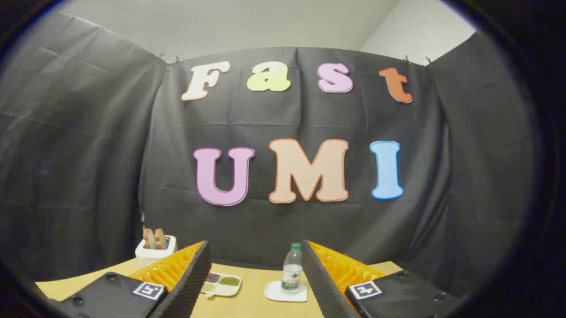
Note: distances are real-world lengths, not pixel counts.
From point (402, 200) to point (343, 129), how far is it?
0.472 meters

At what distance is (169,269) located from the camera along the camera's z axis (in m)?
0.077

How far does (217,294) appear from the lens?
1.346 feet

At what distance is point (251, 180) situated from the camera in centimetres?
80.3

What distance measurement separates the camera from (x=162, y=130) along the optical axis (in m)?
0.872

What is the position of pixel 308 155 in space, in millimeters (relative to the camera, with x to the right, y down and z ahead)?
(113, -17, 823)

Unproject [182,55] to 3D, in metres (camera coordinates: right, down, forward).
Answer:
(-0.741, -0.952, 1.098)

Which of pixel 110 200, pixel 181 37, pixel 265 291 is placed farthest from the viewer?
pixel 181 37

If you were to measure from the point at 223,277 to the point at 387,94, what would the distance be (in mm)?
1219

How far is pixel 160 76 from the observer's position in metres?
0.972

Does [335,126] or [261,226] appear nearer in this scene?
[261,226]

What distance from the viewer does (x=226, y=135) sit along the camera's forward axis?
0.864 meters

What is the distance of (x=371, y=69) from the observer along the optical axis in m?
0.894

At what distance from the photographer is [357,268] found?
0.295 ft

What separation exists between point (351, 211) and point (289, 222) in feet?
0.913

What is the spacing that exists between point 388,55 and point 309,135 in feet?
4.702

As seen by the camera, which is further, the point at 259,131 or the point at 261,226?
the point at 259,131

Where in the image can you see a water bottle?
(292, 268)
